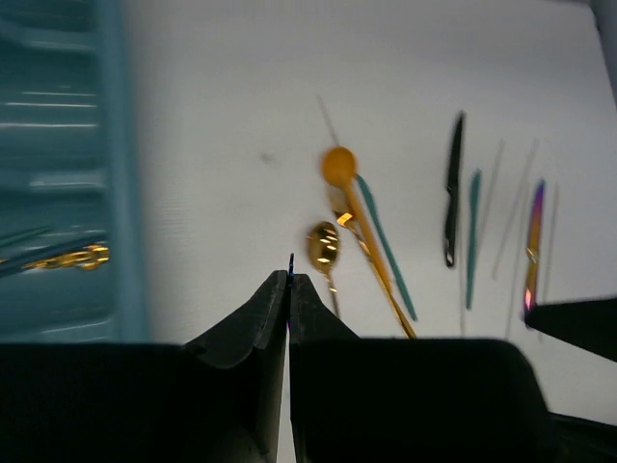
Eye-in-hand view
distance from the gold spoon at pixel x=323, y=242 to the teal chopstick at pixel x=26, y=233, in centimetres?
Around 26.4 centimeters.
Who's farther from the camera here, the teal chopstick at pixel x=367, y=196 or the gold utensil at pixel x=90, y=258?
I'd go with the teal chopstick.
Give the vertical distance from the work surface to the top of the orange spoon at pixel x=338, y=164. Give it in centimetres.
It reaches 1.6 centimeters.
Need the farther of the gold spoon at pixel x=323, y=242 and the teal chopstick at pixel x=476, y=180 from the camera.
My answer is the teal chopstick.
